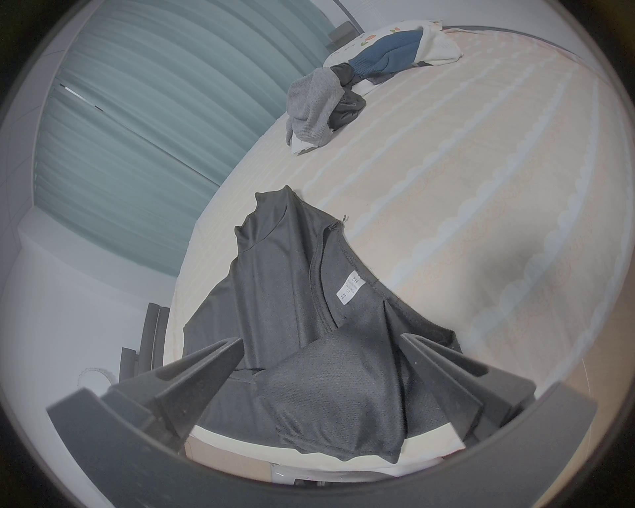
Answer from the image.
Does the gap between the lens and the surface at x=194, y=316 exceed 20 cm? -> Yep
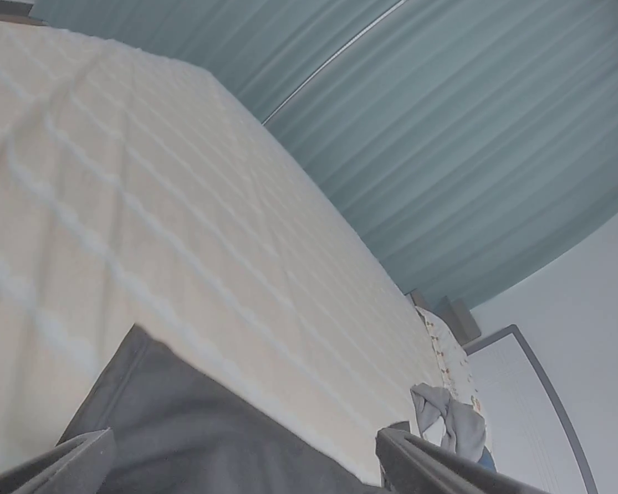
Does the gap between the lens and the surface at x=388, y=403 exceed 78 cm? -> Nope
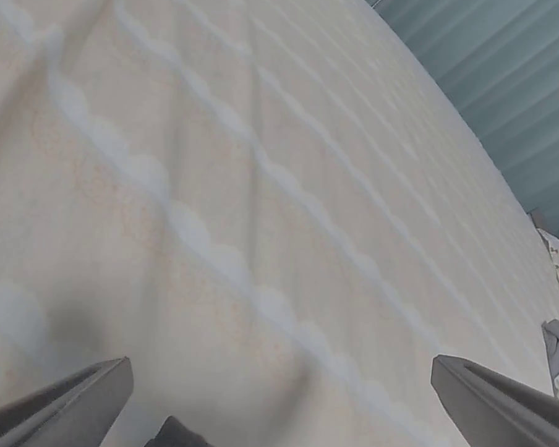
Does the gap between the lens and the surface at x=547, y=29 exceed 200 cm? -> Nope
